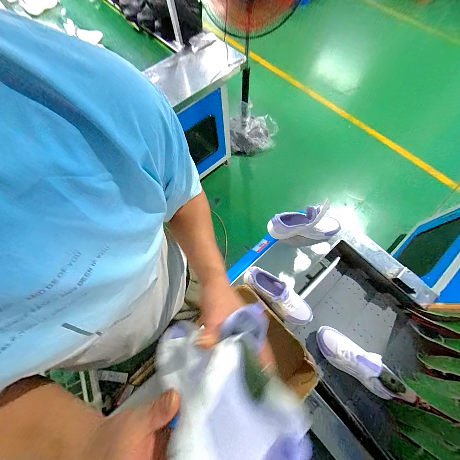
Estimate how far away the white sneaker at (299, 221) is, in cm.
71.8
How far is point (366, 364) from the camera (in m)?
0.574
